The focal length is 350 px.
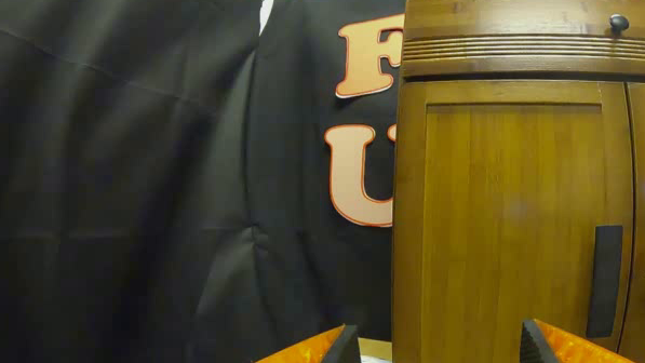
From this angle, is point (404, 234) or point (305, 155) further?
point (305, 155)

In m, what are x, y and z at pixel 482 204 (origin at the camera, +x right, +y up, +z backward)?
(0.175, -0.030, -0.350)

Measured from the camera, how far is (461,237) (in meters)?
0.360

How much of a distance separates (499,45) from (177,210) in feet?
2.800

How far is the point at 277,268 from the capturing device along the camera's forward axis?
1057 millimetres

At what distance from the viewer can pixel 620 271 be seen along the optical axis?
0.866 ft

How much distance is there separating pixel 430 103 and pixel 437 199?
0.130 meters

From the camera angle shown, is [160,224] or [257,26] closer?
[160,224]

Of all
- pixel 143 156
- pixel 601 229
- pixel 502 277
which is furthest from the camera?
pixel 143 156

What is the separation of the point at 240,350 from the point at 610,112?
1101mm

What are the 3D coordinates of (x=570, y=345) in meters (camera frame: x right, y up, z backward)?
(0.088, -0.075, -0.093)

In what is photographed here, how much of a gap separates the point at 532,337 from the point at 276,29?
129.2cm

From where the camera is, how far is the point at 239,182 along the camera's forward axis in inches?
41.15

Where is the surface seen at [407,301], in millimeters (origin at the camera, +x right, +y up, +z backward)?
(94, -165, -384)

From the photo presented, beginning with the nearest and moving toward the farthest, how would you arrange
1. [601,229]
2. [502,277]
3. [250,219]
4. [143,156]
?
[601,229] → [502,277] → [143,156] → [250,219]

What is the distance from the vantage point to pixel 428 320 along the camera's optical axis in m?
0.374

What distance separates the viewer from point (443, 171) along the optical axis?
374mm

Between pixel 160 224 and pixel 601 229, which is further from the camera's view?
pixel 160 224

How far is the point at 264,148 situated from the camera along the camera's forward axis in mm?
1095

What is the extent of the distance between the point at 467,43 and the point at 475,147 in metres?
0.154

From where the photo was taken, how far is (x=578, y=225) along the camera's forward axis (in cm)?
29.5

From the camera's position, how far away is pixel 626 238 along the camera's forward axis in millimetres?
264

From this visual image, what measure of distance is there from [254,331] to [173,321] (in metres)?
0.266
